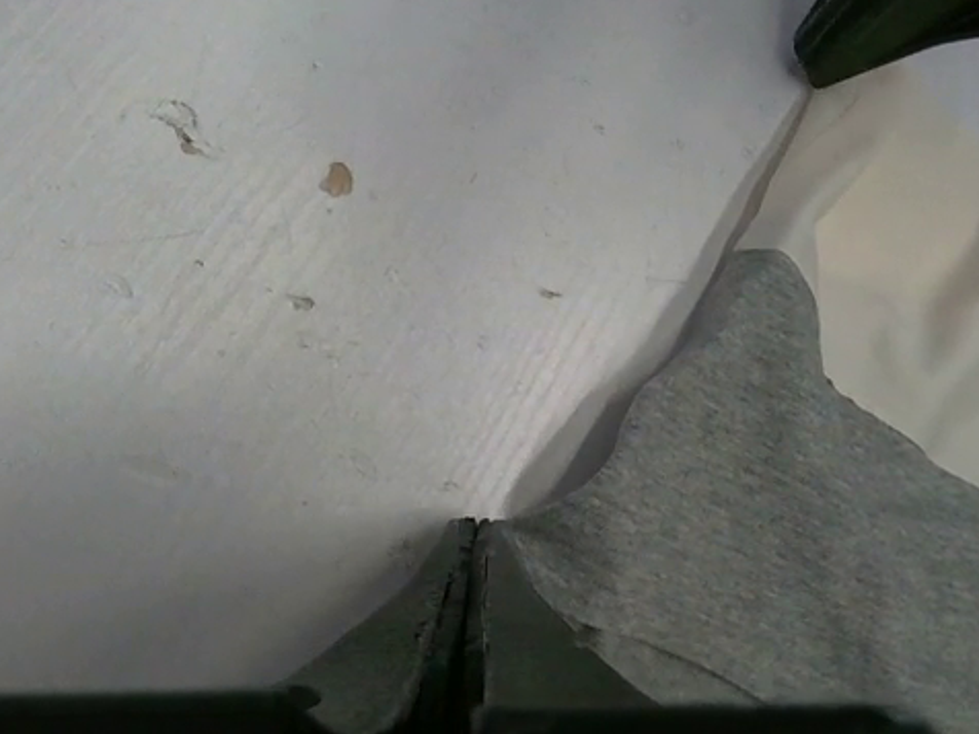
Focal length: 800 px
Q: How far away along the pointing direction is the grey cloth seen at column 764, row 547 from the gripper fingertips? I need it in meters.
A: Around 0.012 m.
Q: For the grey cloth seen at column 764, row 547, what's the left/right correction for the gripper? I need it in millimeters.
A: 61 mm to the right.
